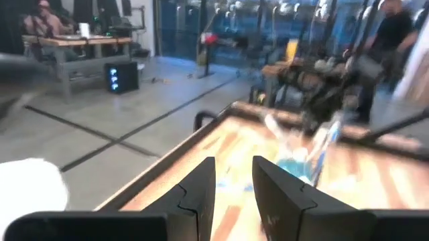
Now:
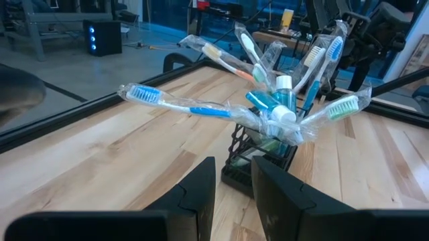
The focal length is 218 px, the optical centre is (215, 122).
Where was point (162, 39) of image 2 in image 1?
[174, 72]
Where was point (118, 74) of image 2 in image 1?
[138, 110]
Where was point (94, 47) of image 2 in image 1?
[114, 87]
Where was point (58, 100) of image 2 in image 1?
[88, 140]
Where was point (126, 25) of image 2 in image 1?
[140, 61]
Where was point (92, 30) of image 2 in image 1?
[113, 72]
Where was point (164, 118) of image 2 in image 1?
hidden
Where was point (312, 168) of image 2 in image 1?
hidden
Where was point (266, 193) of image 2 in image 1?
on the gripper
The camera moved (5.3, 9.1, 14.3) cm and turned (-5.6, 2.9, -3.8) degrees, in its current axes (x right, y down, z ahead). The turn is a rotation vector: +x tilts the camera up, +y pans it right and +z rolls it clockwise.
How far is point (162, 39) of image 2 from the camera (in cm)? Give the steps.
Same point in image 1: (174, 72)
Lens distortion: small
Without the rotation = (174, 72) rotated by (5.6, -2.9, 3.8) degrees = (165, 45)
Disparity in y = 45 - 39 = 6 px, too small to triangulate
Depth ~ 469.1 cm
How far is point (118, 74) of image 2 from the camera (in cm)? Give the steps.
Same point in image 1: (138, 110)
Lens distortion: small
Without the rotation = (138, 110) rotated by (5.6, -2.9, 3.8) degrees = (126, 82)
Disparity in x = 126 - 118 = 8 px, too small to triangulate
Depth ~ 288.6 cm
